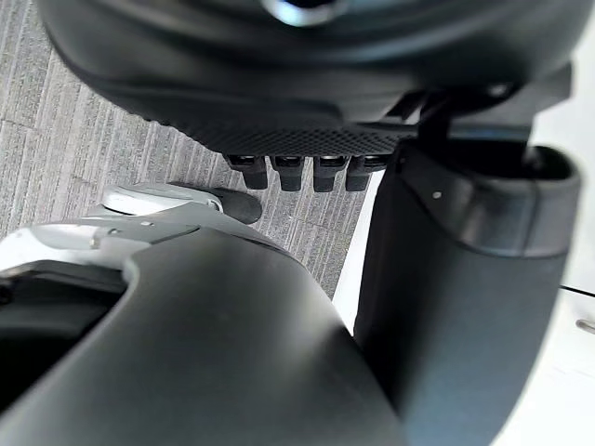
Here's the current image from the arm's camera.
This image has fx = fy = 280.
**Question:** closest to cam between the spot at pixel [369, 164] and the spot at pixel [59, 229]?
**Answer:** Should be the spot at pixel [59, 229].

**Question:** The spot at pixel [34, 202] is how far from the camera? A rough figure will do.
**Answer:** 47 cm, roughly.

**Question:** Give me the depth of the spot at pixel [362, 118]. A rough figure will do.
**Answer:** About 6 cm from the camera.

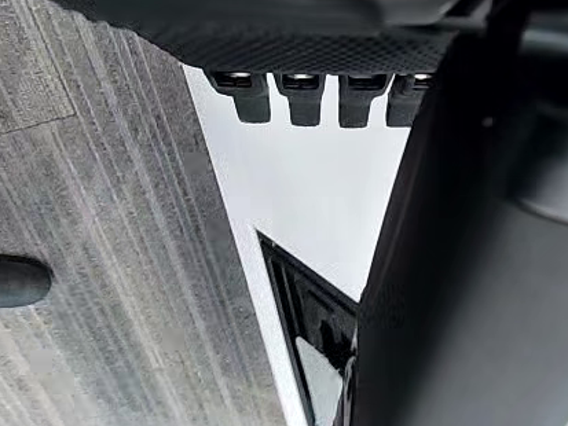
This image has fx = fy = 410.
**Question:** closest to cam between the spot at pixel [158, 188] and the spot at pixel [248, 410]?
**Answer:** Should be the spot at pixel [158, 188].

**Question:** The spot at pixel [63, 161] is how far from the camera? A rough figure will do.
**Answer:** 56 cm, roughly.

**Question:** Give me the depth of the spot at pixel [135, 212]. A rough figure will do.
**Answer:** About 61 cm from the camera.

